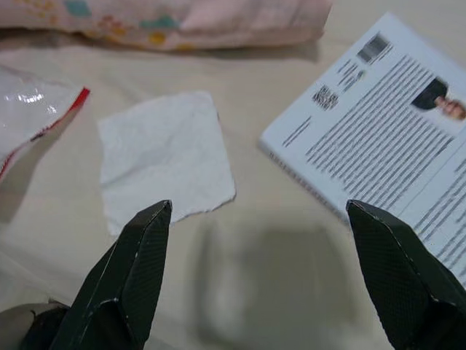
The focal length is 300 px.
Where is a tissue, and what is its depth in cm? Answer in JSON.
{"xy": [164, 157], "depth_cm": 22.8}
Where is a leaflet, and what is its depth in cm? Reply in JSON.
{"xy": [386, 124], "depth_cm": 21.2}
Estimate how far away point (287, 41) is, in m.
0.255
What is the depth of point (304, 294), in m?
0.182
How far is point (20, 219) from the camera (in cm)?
22.5
